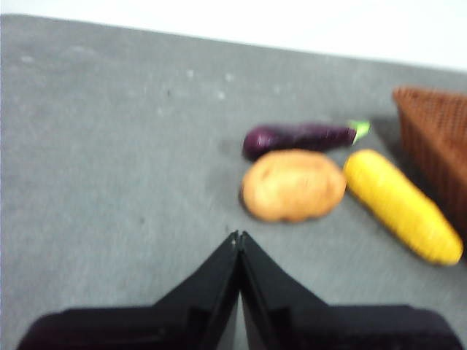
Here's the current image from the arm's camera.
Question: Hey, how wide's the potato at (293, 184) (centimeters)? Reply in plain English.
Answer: The width of the potato at (293, 184) is 6.5 centimeters.

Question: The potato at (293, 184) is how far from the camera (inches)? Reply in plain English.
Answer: The potato at (293, 184) is at a depth of 10.7 inches.

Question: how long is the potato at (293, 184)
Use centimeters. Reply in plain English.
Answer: Measured along its longest side, the potato at (293, 184) is about 9.2 centimeters.

